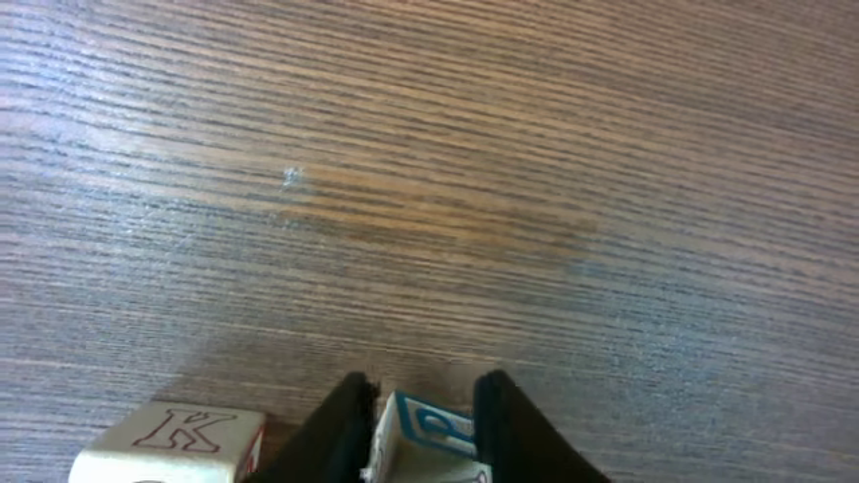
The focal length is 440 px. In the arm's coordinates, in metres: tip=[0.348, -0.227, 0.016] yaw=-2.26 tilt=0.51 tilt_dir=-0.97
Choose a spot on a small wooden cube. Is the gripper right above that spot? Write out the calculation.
Small wooden cube: pixel (432, 432)
Going straight down, the gripper lands at: (412, 365)
Offset right in the picture ≈ 0.003 m
Offset up in the picture ≈ -0.011 m
Picture right, in the arm's axes = (cos(yaw), sin(yaw)) = (cos(-2.26), sin(-2.26)) = (-0.636, -0.772)
Picture up, in the arm's axes = (-sin(yaw), cos(yaw)) = (0.772, -0.636)
Move = offset right × picture right + offset up × picture up = 0.003 × (-0.636, -0.772) + (-0.011) × (0.772, -0.636) = (-0.010, 0.005) m
Goal = tip + move = (0.348, -0.227) + (-0.010, 0.005) = (0.338, -0.222) m
Distance to move = √((-0.010)² + 0.005²) = 0.011 m
Lined up (within 0.02 m)? 0.011 < 0.02, so yes
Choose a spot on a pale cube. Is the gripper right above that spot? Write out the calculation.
Pale cube: pixel (176, 436)
Going straight down, the gripper lands at: (412, 365)
Offset right in the picture ≈ -0.054 m
Offset up in the picture ≈ -0.010 m
Picture right, in the arm's axes = (cos(yaw), sin(yaw)) = (cos(-2.26), sin(-2.26)) = (-0.636, -0.772)
Picture up, in the arm's axes = (-sin(yaw), cos(yaw)) = (0.772, -0.636)
Move = offset right × picture right + offset up × picture up = -0.054 × (-0.636, -0.772) + (-0.010) × (0.772, -0.636) = (0.027, 0.048) m
Goal = tip + move = (0.348, -0.227) + (0.027, 0.048) = (0.375, -0.179) m
Distance to move = √(0.027² + 0.048²) = 0.055 m
Lined up (within 0.02 m)? 0.055 ≥ 0.02, so no
